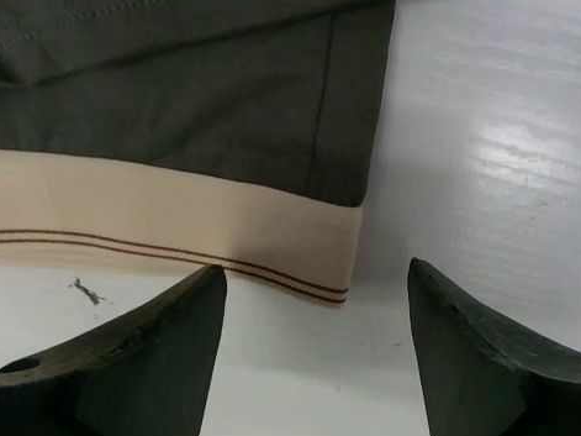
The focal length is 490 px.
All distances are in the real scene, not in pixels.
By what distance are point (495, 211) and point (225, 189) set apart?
0.277ft

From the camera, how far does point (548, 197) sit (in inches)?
5.55

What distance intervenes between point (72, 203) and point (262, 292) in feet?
0.23

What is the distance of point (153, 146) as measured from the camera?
151mm

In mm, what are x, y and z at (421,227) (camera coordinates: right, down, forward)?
(41, 3, 152)

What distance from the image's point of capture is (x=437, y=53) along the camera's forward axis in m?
0.13

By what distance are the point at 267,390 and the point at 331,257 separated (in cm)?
6.9

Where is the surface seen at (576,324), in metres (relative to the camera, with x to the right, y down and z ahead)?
(0.098, 0.036, 0.159)

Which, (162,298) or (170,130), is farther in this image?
(170,130)

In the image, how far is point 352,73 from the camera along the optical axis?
0.430 ft

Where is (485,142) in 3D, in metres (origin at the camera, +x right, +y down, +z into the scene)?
(0.057, -0.022, 0.137)

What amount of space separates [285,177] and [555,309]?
0.10 m

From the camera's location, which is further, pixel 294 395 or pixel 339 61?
pixel 294 395

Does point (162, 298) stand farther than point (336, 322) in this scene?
No

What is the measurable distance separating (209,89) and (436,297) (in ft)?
0.28

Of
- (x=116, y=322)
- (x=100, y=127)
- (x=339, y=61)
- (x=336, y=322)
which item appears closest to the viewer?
(x=116, y=322)

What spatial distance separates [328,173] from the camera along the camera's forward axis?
0.14 metres

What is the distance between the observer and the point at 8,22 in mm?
138

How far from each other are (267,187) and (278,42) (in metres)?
0.04

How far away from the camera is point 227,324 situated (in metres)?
0.18

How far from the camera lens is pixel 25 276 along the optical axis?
18.6 cm

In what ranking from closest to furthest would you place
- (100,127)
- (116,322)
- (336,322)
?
1. (116,322)
2. (100,127)
3. (336,322)

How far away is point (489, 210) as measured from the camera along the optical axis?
14.6 cm
